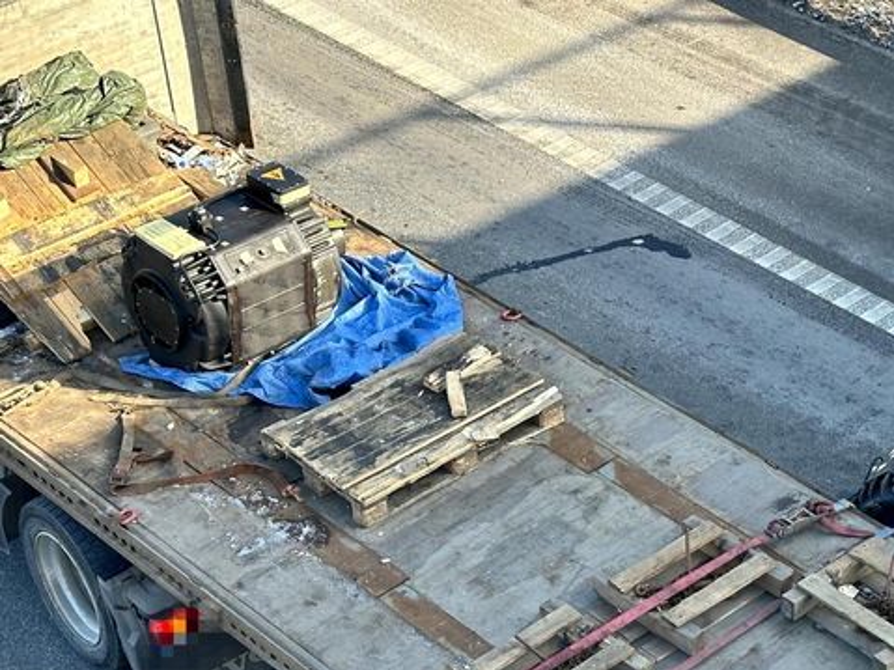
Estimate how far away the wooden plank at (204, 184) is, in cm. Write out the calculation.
Endpoints: (175, 172), (226, 189)
Real span ≈ 33.9 cm
Apparent span = sqrt((226 - 175)^2 + (189 - 172)^2) = 54 px
Focal length ≈ 1790 px
Distance = focal length * real span / apparent span = 1790 * 33.9 / 54 = 1123.7 cm
